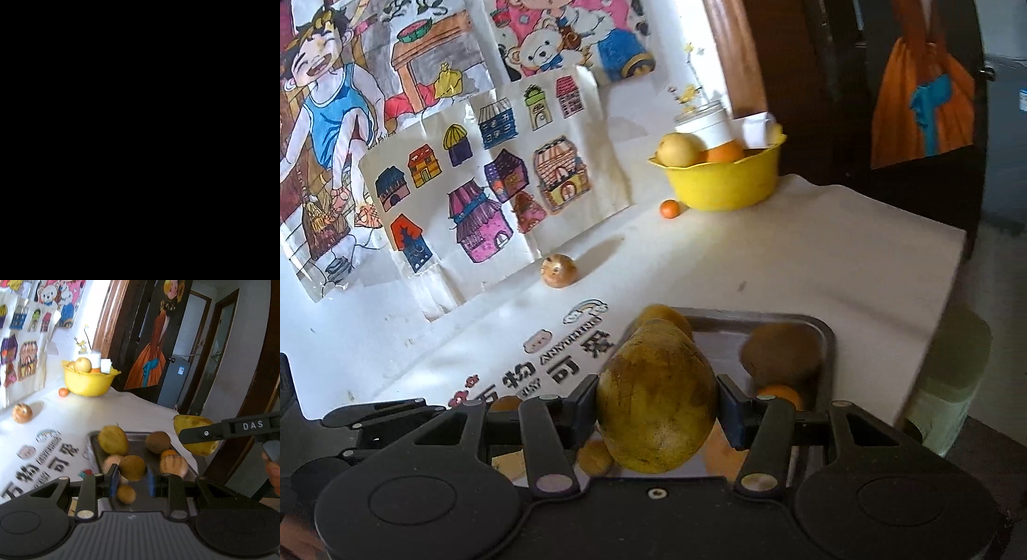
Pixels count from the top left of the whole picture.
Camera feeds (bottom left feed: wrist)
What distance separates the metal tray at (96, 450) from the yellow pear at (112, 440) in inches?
About 1.8 inches
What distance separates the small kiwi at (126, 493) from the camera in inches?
About 8.4 inches
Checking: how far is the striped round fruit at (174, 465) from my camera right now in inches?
About 10.7 inches
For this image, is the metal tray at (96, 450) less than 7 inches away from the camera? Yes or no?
No
